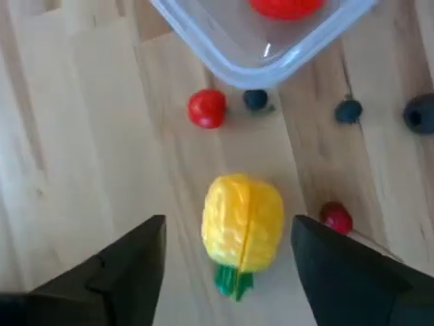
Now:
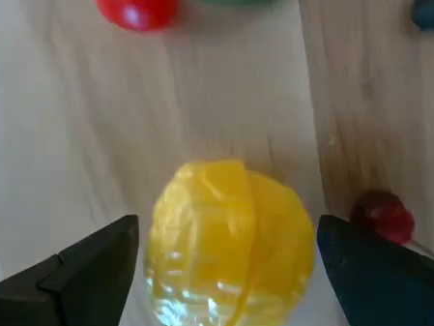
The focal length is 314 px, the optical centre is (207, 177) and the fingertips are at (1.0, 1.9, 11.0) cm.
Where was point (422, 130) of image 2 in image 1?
[355, 172]
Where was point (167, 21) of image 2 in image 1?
[220, 124]
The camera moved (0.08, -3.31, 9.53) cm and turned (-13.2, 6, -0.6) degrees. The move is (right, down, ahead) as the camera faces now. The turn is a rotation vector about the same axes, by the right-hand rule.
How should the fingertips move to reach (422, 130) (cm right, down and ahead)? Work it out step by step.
Match in image 1: (355, 172)
Lens distortion: small
With the camera's turn undone = (355, 172) rotated by (13.2, -6, 0.6) degrees = (321, 101)
Disparity in x = 321 - 422 = -101 px
Pixels from centre = 321 - 207 = 114 px
Depth = (focal length * move right - pixels from centre * move ahead) / disparity = (314 * 0.08 - 114 * 9.53) / (-101) = (25.12 - 1086.42) / (-101) = -1061.3 / (-101) = 10.5 cm
Right of the camera = (x - centre x) * depth / focal length = (422 - 207) * 10.5 / 314 = 7.2 cm
Down from the camera = (y - centre y) * depth / focal length = (130 - 177) * 10.5 / 314 = -1.6 cm
Offset = (right, down, depth) - fingertips = (7.2, -1.6, 10.5) - (1.0, 1.9, 11.0) = (6.2, -3.5, -0.5) cm
Would the fingertips close on that exact spot? no
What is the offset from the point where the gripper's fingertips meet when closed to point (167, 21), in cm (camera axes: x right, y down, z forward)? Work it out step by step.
Match in image 1: (220, 124)
Lens distortion: small, but there's too little parallax to triangulate reliably
Depth ≈ 9.2 cm
Right of the camera = (x - centre x) * depth / focal length = (167 - 207) * 9.2 / 314 = -1.2 cm
Down from the camera = (y - centre y) * depth / focal length = (21 - 177) * 9.2 / 314 = -4.6 cm
Offset = (right, down, depth) - fingertips = (-1.2, -4.6, 9.2) - (1.0, 1.9, 11.0) = (-2.2, -6.5, -1.8) cm
Would the fingertips close on that exact spot? no
